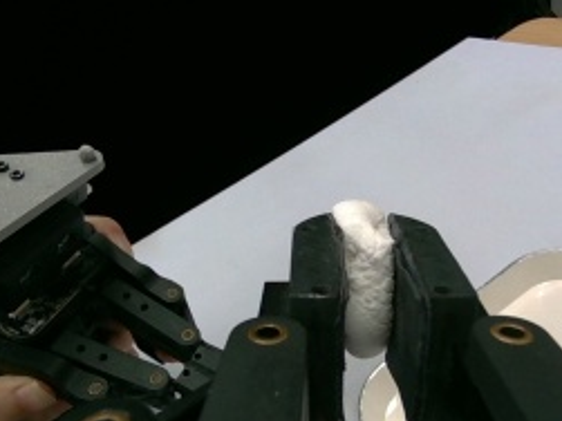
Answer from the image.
**Question:** Depth order question: does the spot at pixel (504, 310) come after the spot at pixel (431, 258) going away from the camera? True or false?
**Answer:** True.

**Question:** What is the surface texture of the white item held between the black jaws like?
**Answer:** Its surface is wrinkled and slightly lumpy.

**Question:** Along the viewing direction, how far away is the white marshmallow at (361, 278), in centimeters?
**Answer:** 9.2 cm.

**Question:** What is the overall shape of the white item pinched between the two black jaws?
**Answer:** Elongated with rounded ends

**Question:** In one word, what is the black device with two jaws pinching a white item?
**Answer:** Gripper

**Question:** Straight-line distance, the white marshmallow at (361, 278) to the spot at pixel (482, 406), in centimeters?
**Answer:** 3.3 cm.

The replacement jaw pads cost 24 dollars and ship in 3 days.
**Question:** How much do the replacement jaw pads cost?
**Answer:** The replacement jaw pads cost 24 dollars.

**Question:** how far away is the spot at pixel (312, 334) from the camera in this shot
(Unit: centimeters)
**Answer:** 7.4 cm.

